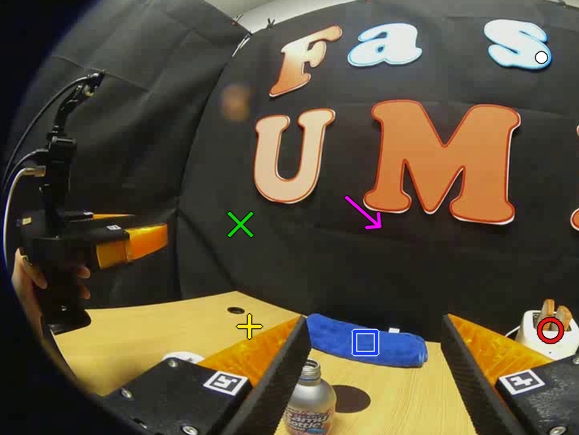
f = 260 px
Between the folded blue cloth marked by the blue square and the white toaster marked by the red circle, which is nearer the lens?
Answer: Of the folded blue cloth marked by the blue square and the white toaster marked by the red circle, the one nearer the lens is the white toaster.
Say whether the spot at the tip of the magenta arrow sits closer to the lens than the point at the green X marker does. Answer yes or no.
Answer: Yes
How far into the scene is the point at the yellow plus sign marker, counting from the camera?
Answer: The point at the yellow plus sign marker has a depth from the camera of 53.4 cm.
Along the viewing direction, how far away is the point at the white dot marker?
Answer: The distance between the lens and the point at the white dot marker is 23.9 cm.
